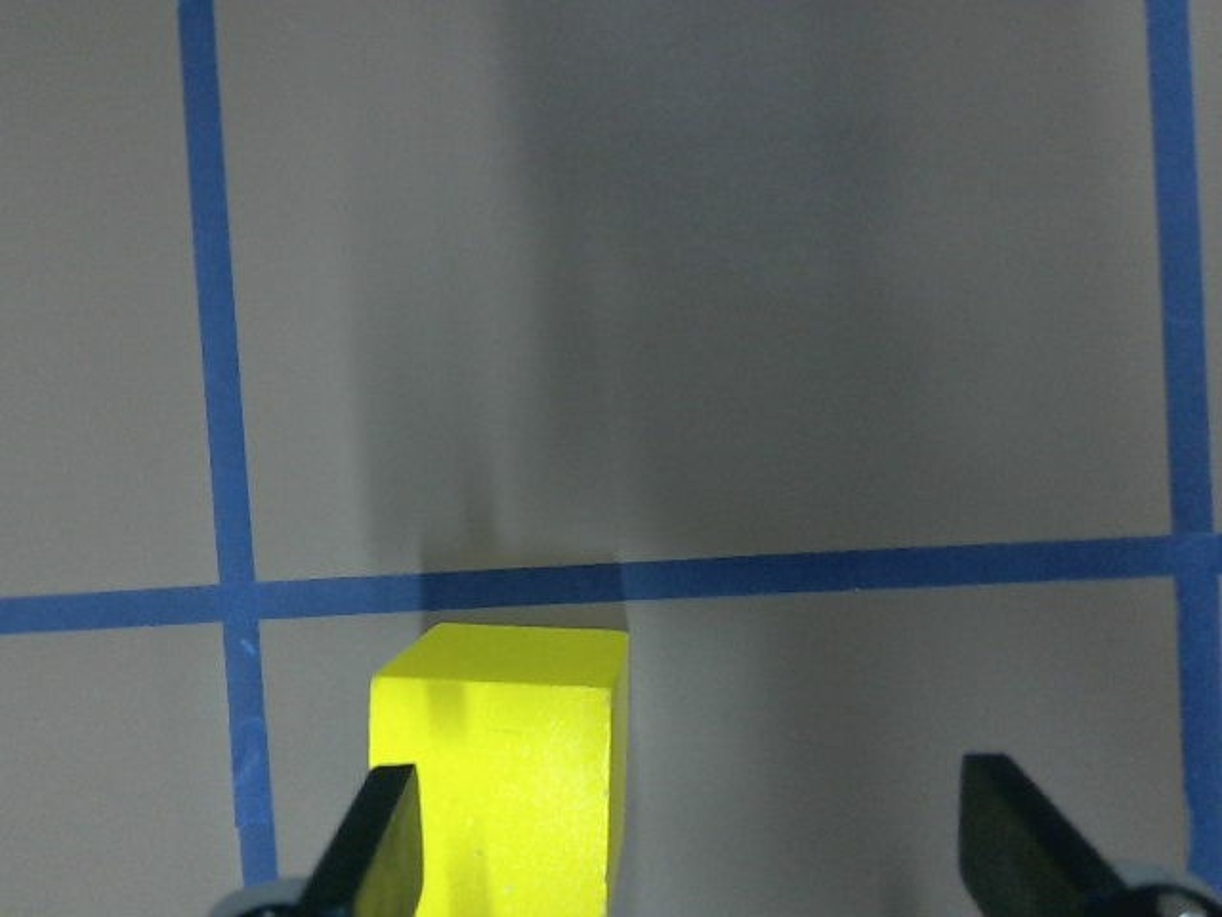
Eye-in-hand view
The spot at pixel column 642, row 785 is 0.000 meters above the table.
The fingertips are 0.063 meters off the table.
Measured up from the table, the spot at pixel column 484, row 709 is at 0.049 meters.
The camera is 0.221 meters above the table.
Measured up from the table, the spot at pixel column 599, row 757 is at 0.049 meters.
